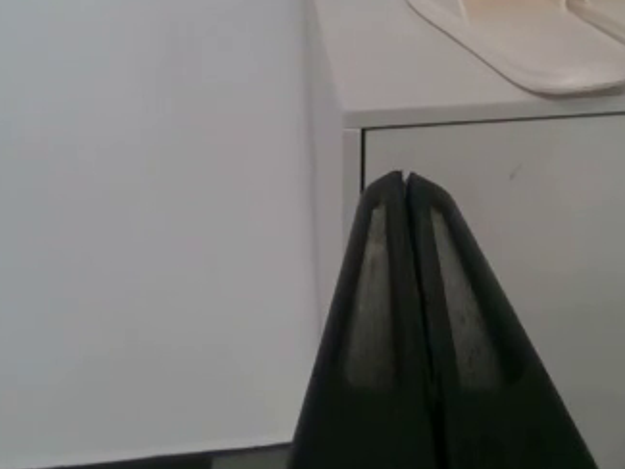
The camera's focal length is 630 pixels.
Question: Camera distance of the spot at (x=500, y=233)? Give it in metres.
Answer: 0.320 metres.

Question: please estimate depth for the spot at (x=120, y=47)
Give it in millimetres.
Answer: 508 millimetres.

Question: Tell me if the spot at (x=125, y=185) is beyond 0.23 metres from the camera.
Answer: Yep.

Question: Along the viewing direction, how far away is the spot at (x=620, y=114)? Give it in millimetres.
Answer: 285 millimetres.

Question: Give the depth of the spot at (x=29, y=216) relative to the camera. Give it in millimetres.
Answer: 588 millimetres.

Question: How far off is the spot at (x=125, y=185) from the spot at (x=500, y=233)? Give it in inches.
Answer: 14.7 inches.

